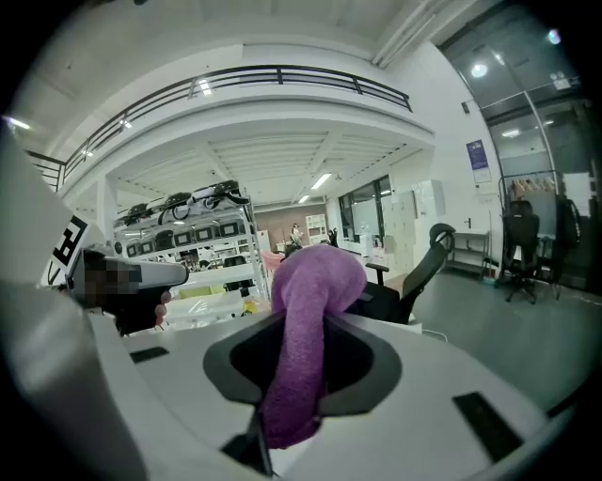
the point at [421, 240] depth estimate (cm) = 219
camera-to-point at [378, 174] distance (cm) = 343
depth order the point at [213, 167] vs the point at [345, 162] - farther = point at [345, 162]
